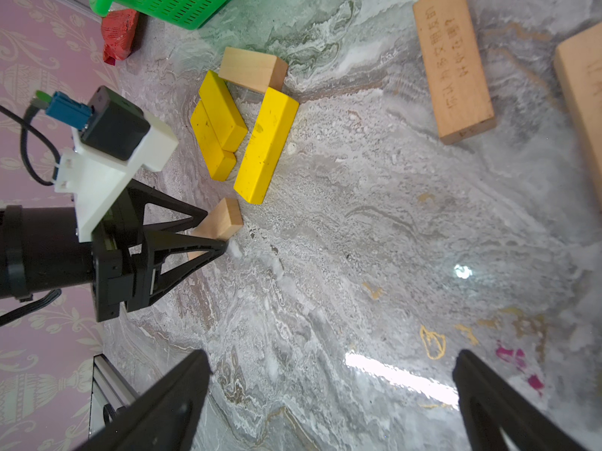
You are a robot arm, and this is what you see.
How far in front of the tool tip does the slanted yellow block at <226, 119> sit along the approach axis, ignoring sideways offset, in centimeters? 20.4 centimeters.
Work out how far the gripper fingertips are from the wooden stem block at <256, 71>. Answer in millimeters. 230 millimeters.
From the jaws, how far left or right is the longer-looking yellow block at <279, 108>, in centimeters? 4.1 centimeters to the left.
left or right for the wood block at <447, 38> Right.
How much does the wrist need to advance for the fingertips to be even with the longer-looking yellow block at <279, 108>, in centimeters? 15.8 centimeters.
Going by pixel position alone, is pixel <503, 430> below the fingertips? Yes.
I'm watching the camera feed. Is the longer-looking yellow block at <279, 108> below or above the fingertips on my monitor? Above.
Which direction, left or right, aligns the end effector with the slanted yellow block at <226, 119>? Left.
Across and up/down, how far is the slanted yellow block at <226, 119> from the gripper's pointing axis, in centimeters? 10.3 centimeters to the left / 6.0 centimeters up.
